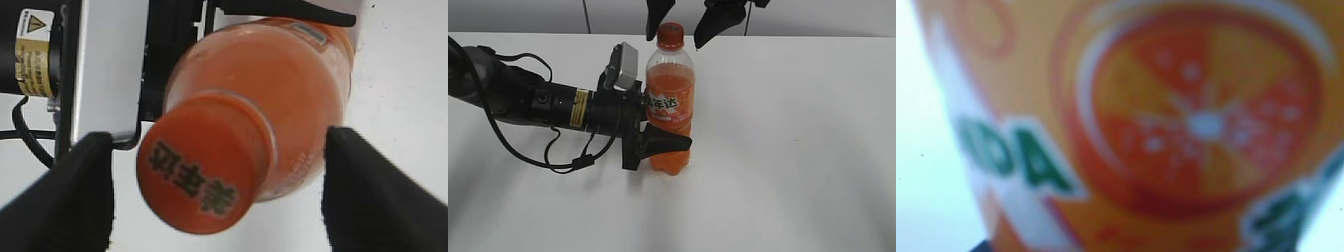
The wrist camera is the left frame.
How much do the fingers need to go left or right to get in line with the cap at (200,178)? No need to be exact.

4 mm to the left

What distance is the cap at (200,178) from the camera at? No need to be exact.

roughly 107 mm

